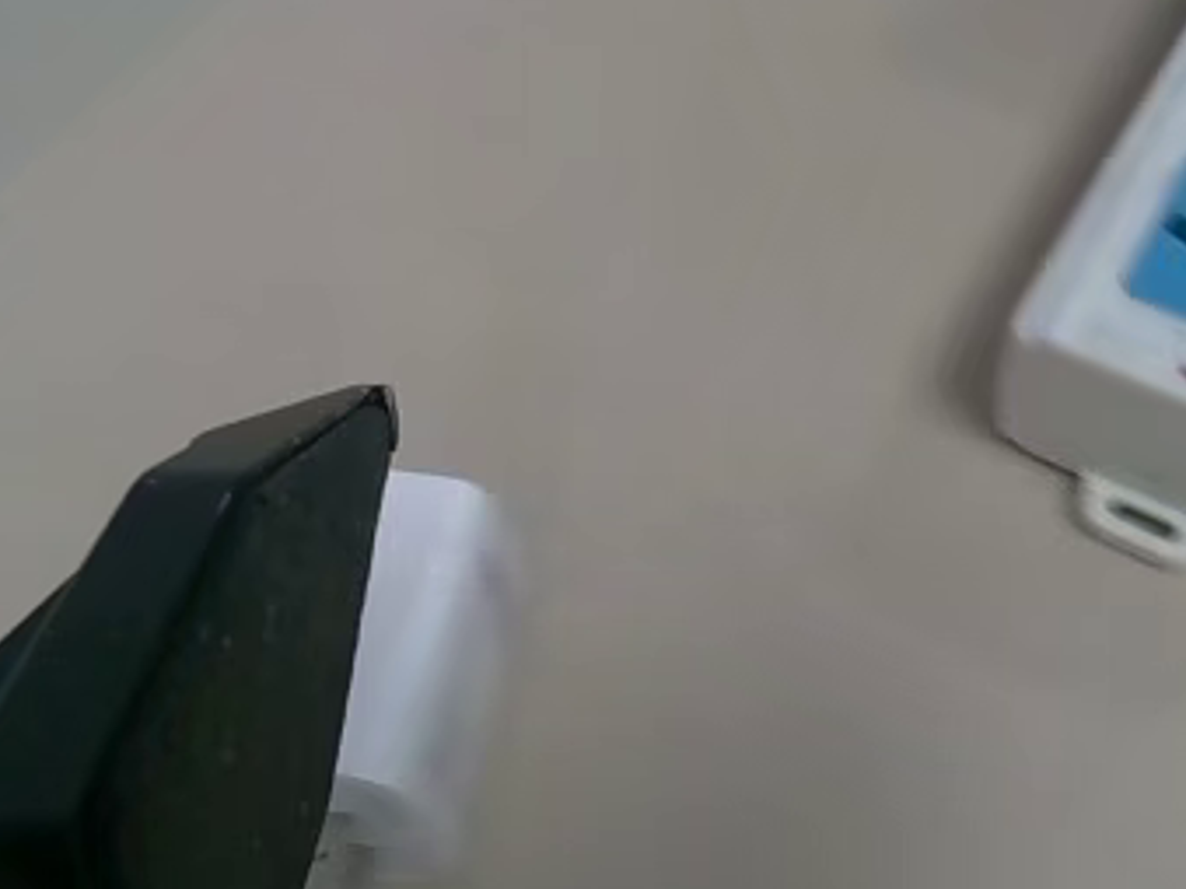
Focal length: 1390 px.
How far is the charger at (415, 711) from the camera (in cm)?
19.2
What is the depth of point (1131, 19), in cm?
29.4
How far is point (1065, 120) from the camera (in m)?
0.276
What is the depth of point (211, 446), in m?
0.086
